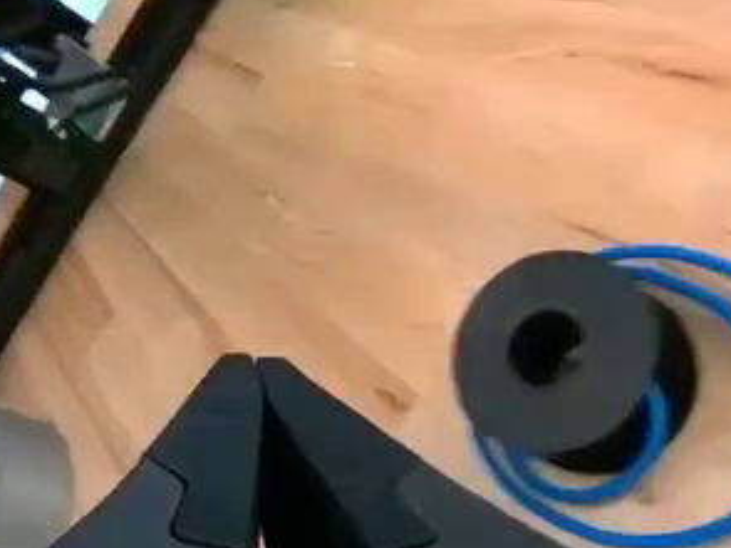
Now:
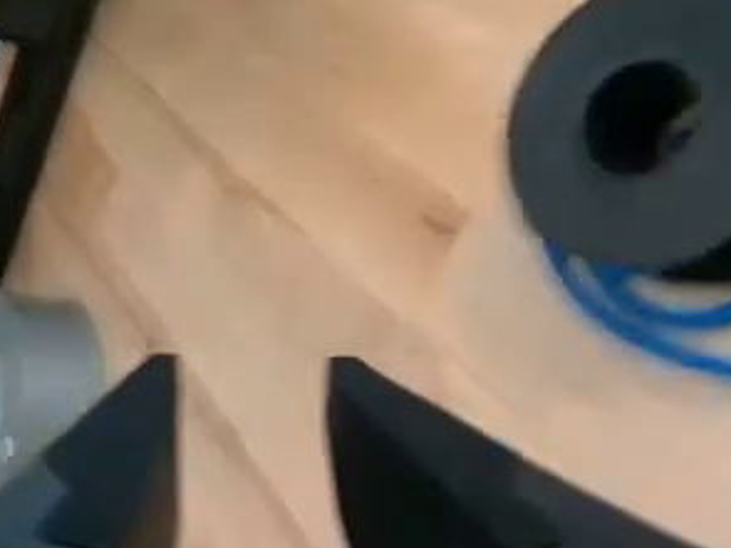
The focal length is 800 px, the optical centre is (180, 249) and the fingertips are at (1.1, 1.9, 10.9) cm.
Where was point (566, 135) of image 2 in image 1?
[496, 350]
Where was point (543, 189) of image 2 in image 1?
[477, 386]
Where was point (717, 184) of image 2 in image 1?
[593, 400]
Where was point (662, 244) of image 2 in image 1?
[552, 436]
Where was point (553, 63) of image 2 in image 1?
[492, 298]
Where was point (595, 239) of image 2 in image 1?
[509, 427]
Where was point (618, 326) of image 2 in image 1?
[519, 493]
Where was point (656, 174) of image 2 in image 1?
[554, 388]
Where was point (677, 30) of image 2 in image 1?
[574, 293]
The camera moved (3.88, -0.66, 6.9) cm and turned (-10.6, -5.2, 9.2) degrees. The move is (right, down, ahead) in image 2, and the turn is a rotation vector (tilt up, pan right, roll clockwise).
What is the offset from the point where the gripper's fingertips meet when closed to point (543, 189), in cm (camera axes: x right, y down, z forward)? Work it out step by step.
Same point in image 1: (477, 386)
Lens distortion: small
Without the rotation = (477, 386) rotated by (10.6, 5.2, -9.2) degrees = (566, 183)
Shift in x = 566 - 543 = 23 px
Pixels from centre = 566 - 180 = 386 px
Depth = (focal length · move right - pixels from centre · move ahead) / shift = (800 · 3.88 - 386 · 6.9) / 23 = (3104 - 2663.4) / 23 = 440.6 / 23 = 19.2 cm
Right of the camera = (x - centre x) · depth / focal length = (543 - 180) · 19.2 / 800 = 8.7 cm
Down from the camera = (y - centre y) · depth / focal length = (189 - 249) · 19.2 / 800 = -1.4 cm
Offset = (right, down, depth) - fingertips = (8.7, -1.4, 19.2) - (1.1, 1.9, 10.9) = (7.6, -3.3, 8.3) cm
Between the fingers? no
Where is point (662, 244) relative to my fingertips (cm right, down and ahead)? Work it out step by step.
Same point in image 1: (552, 436)
Lens distortion: small, but the shift is too small to rely on once the turn is undone
Depth by eye ≈ 17.0 cm
Right of the camera ≈ 10.4 cm
Down from the camera ≈ -0.1 cm
Offset = (right, down, depth) - fingertips = (10.4, -0.1, 17.0) - (1.1, 1.9, 10.9) = (9.3, -2.0, 6.1) cm
Between the fingers? no
